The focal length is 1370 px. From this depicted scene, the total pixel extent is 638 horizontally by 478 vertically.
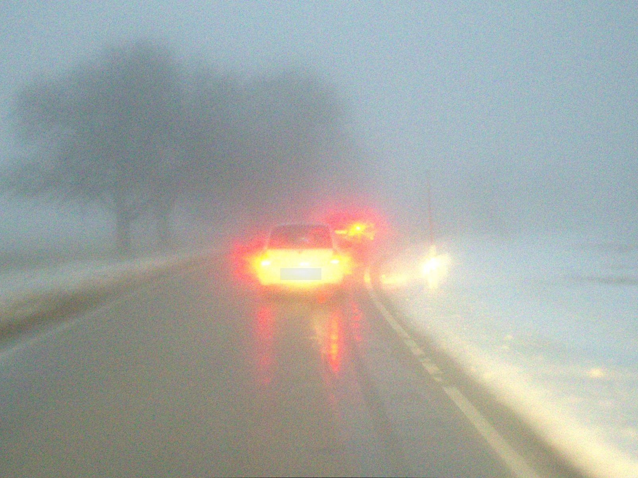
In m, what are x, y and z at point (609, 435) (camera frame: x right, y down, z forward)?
(1.89, 1.27, 8.90)

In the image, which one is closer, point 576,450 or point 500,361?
point 576,450

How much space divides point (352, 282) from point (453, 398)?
12380mm

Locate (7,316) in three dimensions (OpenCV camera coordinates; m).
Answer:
(-4.68, 1.16, 20.54)

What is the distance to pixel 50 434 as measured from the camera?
9500 millimetres

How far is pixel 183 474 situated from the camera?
804 cm

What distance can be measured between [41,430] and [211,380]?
314 cm

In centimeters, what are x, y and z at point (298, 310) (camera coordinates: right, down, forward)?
(-36, 125, 2389)

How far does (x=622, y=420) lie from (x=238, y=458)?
2819 millimetres

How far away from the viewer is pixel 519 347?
15.2 metres

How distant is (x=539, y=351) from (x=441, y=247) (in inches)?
369

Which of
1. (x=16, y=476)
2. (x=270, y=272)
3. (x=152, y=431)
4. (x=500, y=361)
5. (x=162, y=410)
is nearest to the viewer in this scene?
(x=16, y=476)

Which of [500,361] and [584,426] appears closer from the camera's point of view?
[584,426]

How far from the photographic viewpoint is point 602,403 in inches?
413

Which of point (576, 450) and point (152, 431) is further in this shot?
point (152, 431)

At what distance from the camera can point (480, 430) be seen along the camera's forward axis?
394 inches

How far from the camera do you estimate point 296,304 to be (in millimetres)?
23881

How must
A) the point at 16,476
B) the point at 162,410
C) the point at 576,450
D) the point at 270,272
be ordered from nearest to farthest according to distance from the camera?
1. the point at 16,476
2. the point at 576,450
3. the point at 162,410
4. the point at 270,272

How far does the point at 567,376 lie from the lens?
12.2 meters

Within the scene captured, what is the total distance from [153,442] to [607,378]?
4873 mm

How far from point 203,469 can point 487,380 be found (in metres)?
5.24

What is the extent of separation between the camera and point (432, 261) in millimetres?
24073

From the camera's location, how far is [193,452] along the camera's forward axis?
28.6 ft
